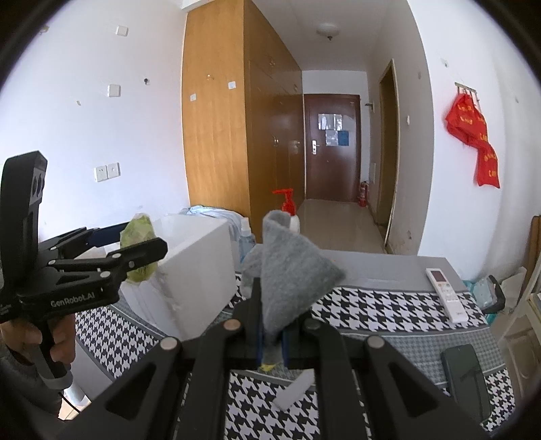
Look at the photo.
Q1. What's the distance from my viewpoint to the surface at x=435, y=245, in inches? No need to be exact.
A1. roughly 43 inches

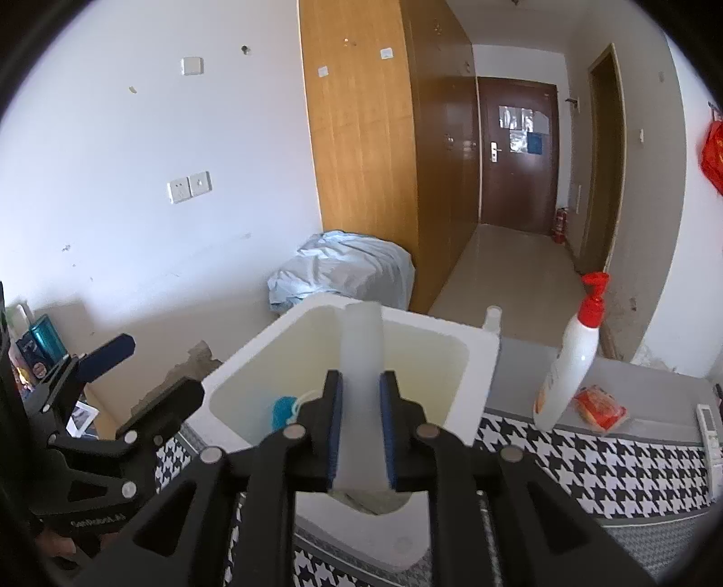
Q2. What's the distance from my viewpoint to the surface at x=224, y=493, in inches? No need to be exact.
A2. roughly 2 inches

